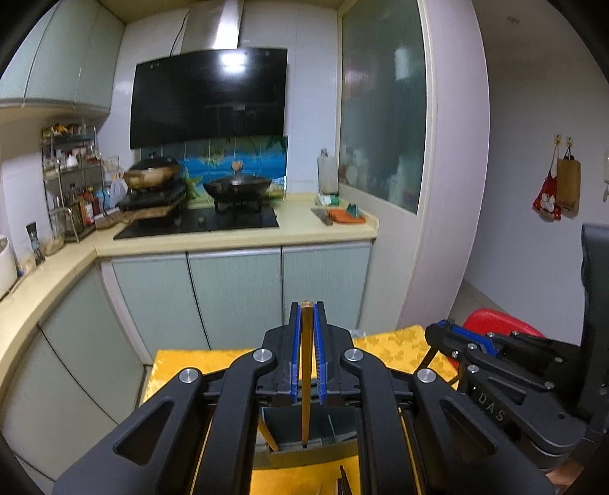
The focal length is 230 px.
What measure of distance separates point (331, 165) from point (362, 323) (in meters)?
0.85

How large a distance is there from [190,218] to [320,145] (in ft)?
2.72

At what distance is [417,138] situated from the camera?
0.61 meters

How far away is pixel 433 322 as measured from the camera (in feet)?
2.89

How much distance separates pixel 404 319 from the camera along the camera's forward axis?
0.81 meters

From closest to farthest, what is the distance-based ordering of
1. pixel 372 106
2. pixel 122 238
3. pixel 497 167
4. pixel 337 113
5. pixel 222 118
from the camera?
pixel 122 238
pixel 372 106
pixel 222 118
pixel 337 113
pixel 497 167

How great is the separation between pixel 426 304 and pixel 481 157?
59.8 cm

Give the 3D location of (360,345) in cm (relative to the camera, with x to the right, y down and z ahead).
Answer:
(12.8, 21.1, 49.5)

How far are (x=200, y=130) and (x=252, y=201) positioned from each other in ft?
1.55

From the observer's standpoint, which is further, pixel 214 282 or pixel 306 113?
pixel 306 113

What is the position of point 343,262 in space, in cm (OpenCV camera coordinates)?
(16.2, 3.9, 96.1)

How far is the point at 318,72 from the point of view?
1.07 metres

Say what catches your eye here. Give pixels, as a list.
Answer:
- light wooden chopstick (306, 365)

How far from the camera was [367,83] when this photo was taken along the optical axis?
84.5 cm

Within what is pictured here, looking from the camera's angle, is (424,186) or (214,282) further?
(214,282)

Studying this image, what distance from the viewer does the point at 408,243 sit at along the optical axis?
2.403 ft

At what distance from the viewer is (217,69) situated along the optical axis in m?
0.85

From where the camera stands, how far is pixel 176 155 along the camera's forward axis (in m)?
1.10
